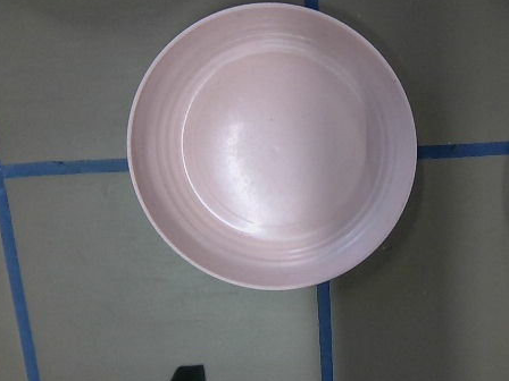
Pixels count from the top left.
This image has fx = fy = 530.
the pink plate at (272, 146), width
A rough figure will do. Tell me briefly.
roughly 0.21m
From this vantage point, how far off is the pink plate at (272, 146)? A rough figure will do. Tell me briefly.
Estimated at 0.38m.
